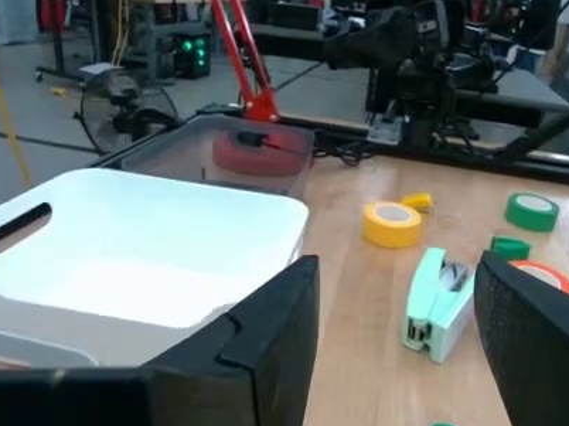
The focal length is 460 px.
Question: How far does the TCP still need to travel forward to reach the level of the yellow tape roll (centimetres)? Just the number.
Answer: 32.9

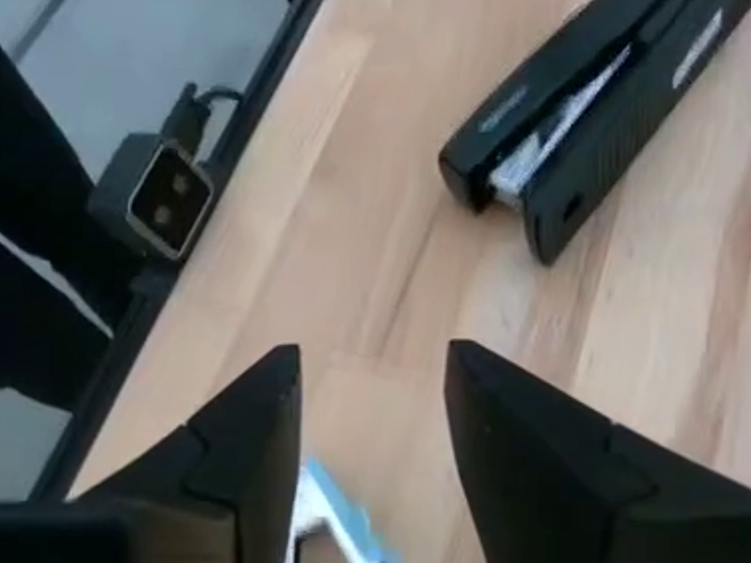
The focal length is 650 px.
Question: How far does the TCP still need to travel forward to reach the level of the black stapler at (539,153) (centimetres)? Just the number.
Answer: 15.5

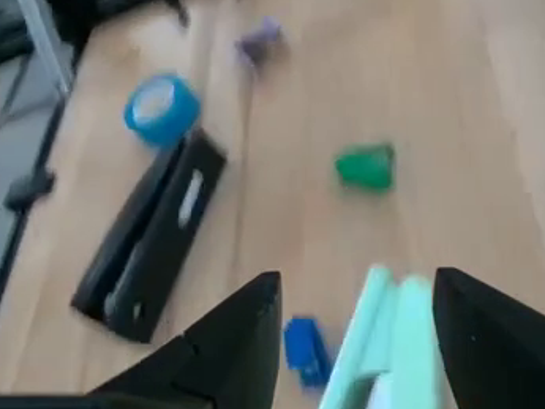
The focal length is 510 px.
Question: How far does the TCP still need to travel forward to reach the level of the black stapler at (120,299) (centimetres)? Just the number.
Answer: 19.3

